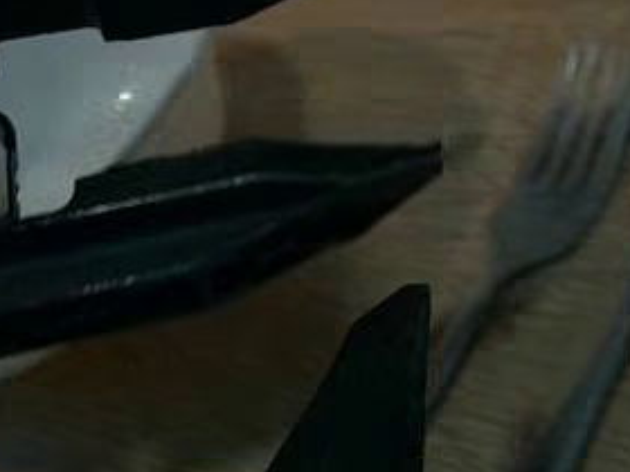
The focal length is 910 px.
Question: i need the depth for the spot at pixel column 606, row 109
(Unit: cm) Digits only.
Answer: 20.0

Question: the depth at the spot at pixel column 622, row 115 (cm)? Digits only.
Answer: 19.6

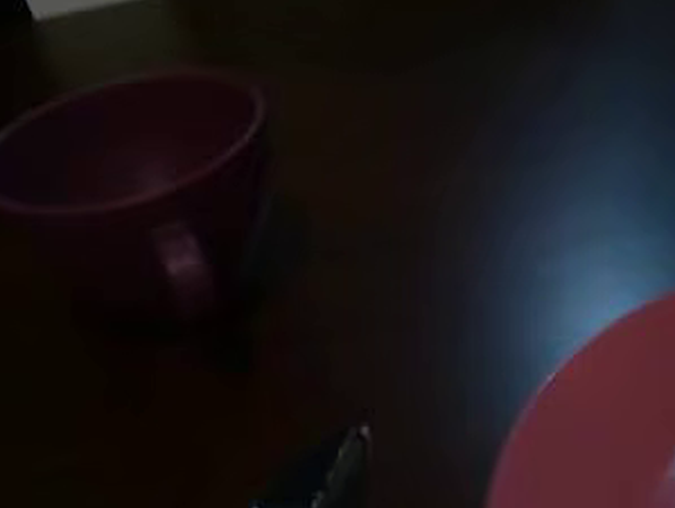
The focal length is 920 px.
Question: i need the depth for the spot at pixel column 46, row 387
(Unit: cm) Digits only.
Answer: 31.5

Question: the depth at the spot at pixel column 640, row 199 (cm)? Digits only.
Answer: 33.6

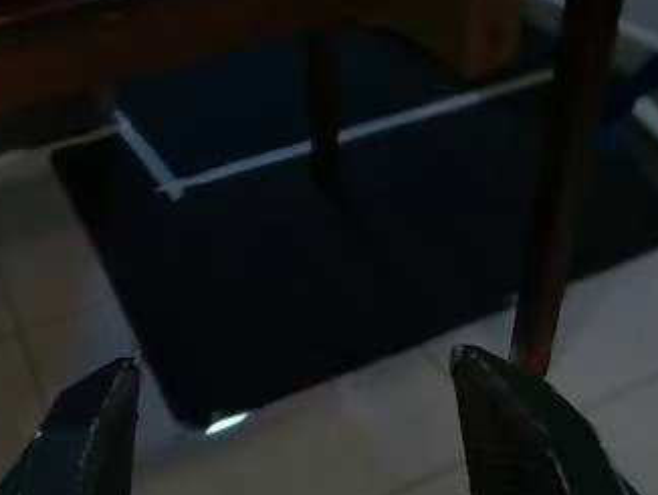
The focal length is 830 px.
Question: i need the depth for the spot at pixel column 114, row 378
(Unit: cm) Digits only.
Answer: 9.8

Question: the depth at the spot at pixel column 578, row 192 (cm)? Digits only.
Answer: 97.5

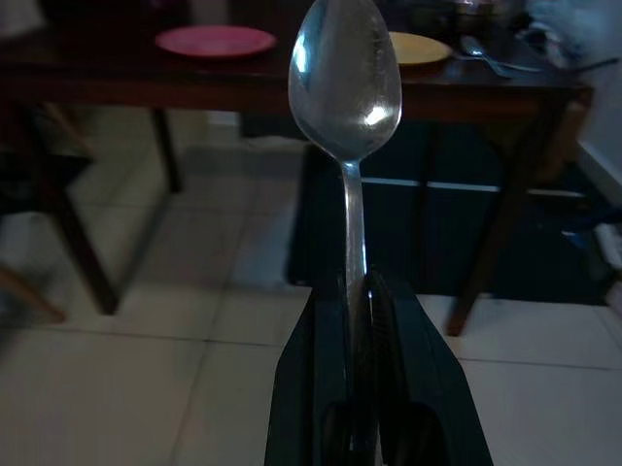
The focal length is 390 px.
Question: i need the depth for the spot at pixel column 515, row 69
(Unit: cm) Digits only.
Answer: 66.4

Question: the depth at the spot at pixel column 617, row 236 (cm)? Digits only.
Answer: 122.5

